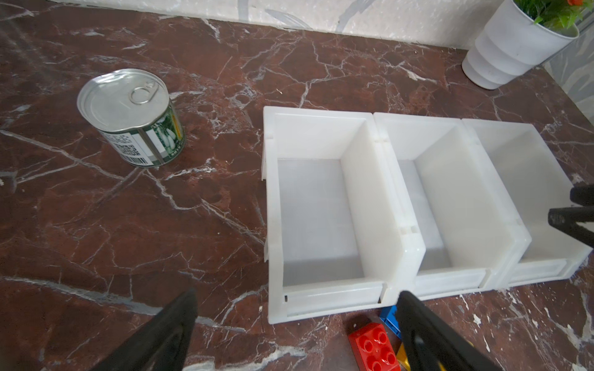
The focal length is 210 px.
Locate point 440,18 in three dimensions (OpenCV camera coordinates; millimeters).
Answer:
(328, -355, 474)

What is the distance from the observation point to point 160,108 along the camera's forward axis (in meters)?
0.20

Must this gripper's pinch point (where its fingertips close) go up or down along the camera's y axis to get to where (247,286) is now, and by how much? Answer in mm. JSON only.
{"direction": "down", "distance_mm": 45}

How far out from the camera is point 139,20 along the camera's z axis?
336mm

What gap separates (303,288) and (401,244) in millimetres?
91

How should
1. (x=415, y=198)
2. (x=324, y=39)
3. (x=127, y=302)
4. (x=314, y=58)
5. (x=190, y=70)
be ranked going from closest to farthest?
(x=127, y=302) < (x=415, y=198) < (x=190, y=70) < (x=314, y=58) < (x=324, y=39)

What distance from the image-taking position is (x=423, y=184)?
11.90 inches

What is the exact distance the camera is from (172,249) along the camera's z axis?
212mm

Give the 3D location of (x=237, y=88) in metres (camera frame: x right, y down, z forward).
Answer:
(-0.088, -0.136, 0.316)

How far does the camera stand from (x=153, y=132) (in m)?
0.20

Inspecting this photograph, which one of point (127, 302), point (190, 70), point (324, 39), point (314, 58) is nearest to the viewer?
point (127, 302)

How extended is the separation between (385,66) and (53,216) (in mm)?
527

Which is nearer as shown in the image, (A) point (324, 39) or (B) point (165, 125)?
(B) point (165, 125)

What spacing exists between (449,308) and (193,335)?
0.28m

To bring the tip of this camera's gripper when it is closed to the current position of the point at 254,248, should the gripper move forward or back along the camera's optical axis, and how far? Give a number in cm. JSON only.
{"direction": "forward", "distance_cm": 13.3}

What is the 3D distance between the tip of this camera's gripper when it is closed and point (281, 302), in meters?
0.08

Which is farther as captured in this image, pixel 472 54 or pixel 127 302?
pixel 472 54

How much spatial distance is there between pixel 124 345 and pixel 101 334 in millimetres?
175

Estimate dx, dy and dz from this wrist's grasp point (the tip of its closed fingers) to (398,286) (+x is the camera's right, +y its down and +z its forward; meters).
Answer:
(0.094, 0.036, 0.095)

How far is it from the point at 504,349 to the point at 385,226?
207 millimetres

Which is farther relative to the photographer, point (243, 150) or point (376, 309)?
point (243, 150)

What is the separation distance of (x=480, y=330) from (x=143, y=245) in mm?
379

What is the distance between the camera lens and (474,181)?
0.23 meters

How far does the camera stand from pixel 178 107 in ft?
0.93

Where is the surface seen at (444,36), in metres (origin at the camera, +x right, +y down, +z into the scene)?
(0.366, -0.341, 0.513)

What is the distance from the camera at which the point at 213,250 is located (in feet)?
0.72

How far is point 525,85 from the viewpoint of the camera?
0.48 m
